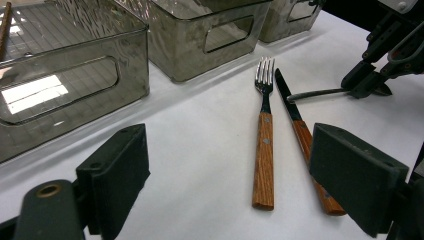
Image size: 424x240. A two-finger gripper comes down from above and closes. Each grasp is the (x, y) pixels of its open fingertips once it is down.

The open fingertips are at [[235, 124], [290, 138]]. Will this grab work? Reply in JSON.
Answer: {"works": true}

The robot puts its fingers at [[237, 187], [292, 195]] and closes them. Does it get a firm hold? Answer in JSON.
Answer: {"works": false, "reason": "off_balance"}

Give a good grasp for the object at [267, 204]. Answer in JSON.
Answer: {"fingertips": [[245, 130], [280, 139]]}

